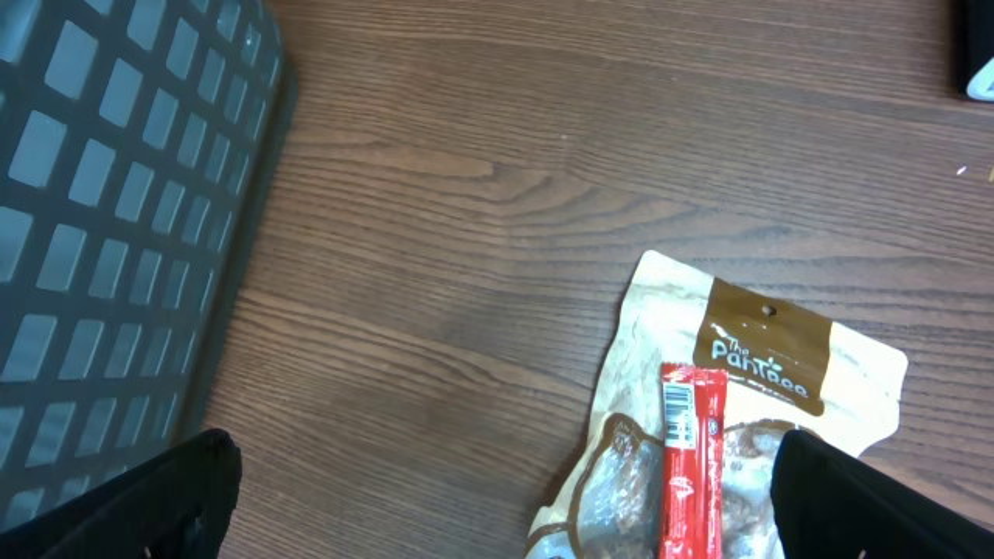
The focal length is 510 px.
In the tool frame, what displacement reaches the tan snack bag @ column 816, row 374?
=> Right 17.1 cm, then down 9.3 cm, then forward 15.1 cm
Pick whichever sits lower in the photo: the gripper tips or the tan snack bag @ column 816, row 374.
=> The gripper tips
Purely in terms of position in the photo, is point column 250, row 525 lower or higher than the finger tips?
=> Lower
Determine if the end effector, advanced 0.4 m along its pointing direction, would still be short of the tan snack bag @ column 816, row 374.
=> No
